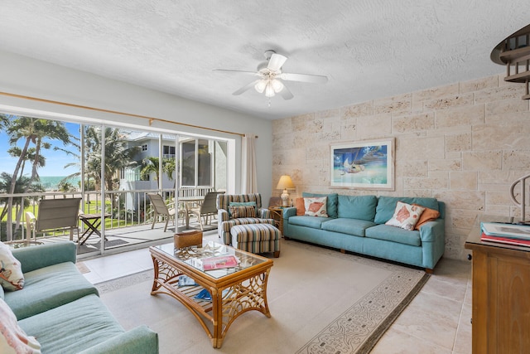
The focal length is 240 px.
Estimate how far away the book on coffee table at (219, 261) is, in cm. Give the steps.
Edges: (199, 265), (238, 260)
Actual size ≈ 33.3 cm
Apparent size = sqrt((238 - 199)^2 + (265 - 260)^2) = 39 px
Distance from the camera = focal length * actual size / apparent size = 240 * 33.3 / 39 = 204.9 cm
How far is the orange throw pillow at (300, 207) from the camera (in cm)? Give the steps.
Edges: (298, 197), (301, 215)
Actual size ≈ 35.6 cm
Apparent size = sqrt((301 - 298)^2 + (215 - 197)^2) = 18 px
Distance from the camera = focal length * actual size / apparent size = 240 * 35.6 / 18 = 474.7 cm
